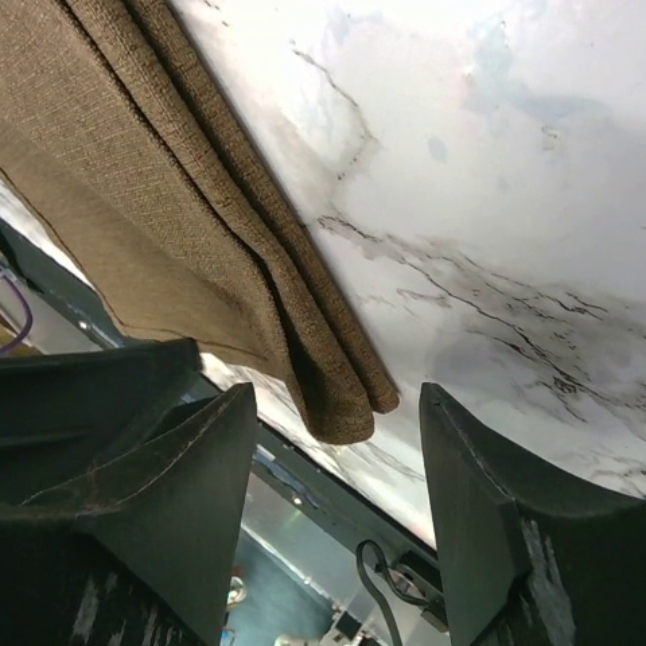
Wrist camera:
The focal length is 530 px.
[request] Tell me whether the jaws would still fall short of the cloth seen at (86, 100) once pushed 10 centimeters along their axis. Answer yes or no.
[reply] no
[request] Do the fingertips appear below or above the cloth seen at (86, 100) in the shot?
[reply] below
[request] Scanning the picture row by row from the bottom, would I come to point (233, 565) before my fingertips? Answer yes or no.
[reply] yes
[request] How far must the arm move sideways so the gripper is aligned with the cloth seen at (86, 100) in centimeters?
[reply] 6.8 centimeters to the left
